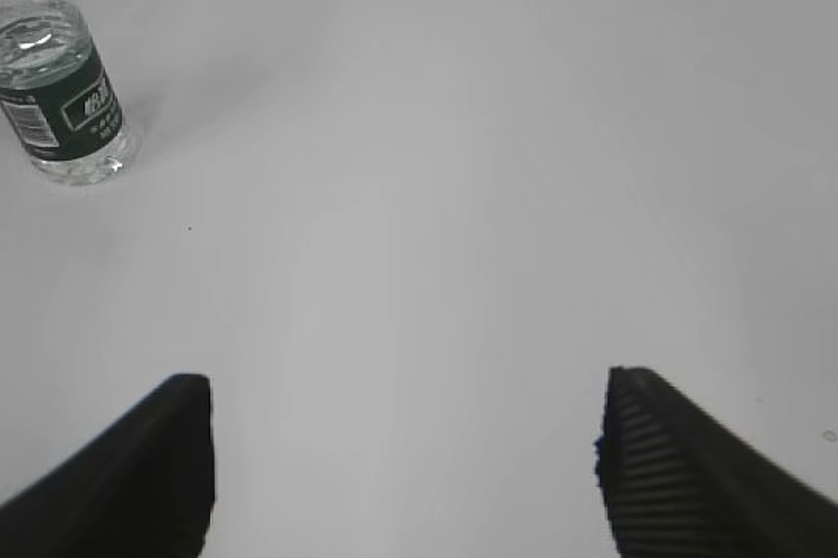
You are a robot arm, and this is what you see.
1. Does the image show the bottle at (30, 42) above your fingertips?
Yes.
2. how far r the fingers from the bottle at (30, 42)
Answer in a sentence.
The distance separating the bottle at (30, 42) from the fingertips is 35 cm.
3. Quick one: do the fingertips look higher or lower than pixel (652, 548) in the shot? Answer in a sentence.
The fingertips are higher in the shot.
